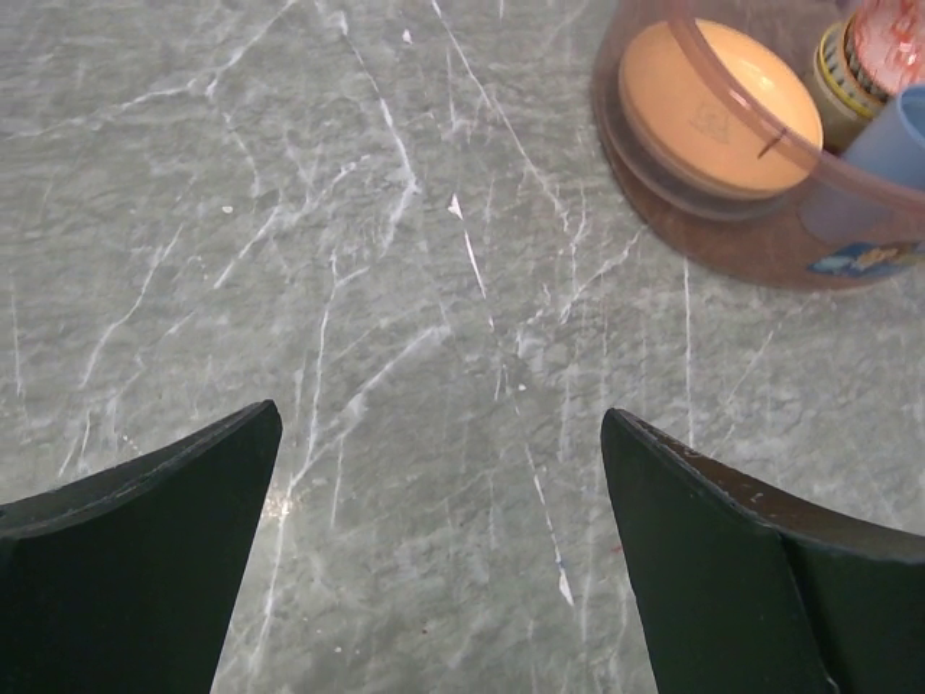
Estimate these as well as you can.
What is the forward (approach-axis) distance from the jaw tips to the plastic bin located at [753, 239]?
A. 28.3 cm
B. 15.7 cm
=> A
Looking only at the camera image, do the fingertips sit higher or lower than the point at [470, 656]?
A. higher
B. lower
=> A
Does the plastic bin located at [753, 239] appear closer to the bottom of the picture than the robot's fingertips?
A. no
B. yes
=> A
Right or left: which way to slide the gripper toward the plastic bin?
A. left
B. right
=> B
